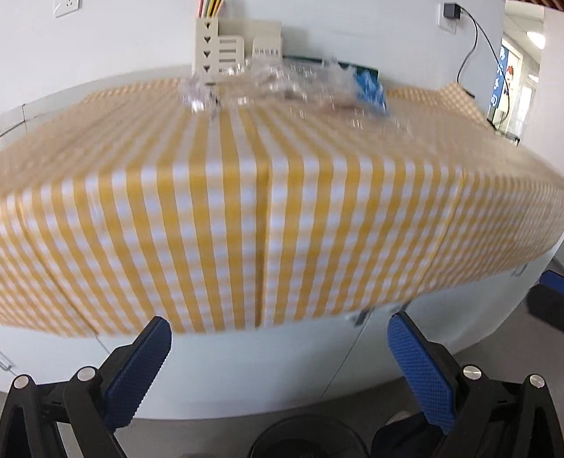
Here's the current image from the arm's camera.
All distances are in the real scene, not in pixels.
(1) Work out how far the spot at 291,280 is from the spot at 495,233.
Solution: 26.6 cm
(2) The spot at 495,233 is how far from the camera?
Solution: 26.1 cm
(3) In three-dimensional space, how far apart are the spot at 134,48 and the spot at 135,170?
Solution: 62.3 cm
(4) What's the distance from my viewpoint to the spot at 134,48?
Solution: 49.6 cm
(5) I'd like to know which is nearer the camera: the spot at 291,280 or the spot at 223,241.
Solution: the spot at 223,241
